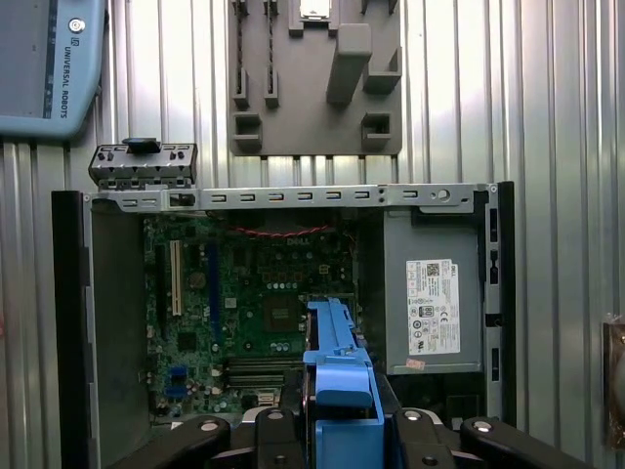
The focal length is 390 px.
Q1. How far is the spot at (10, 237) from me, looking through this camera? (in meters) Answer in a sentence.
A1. The camera sees the spot at (10, 237) at a depth of 0.463 meters.

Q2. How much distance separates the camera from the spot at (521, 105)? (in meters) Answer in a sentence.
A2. Looking through the camera, the spot at (521, 105) is about 0.479 meters away.

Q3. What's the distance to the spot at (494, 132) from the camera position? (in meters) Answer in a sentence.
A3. The z-distance from the camera to the spot at (494, 132) is 0.477 meters.

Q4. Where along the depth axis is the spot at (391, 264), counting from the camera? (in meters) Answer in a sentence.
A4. As far as I can tell, the spot at (391, 264) is 0.315 meters from the camera.

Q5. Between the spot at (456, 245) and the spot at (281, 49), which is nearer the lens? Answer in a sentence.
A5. When the spot at (281, 49) and the spot at (456, 245) are compared by distance to the camera, the closer is the spot at (456, 245).

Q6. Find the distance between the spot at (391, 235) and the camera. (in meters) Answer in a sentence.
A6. As far as I can tell, the spot at (391, 235) is 0.314 meters from the camera.

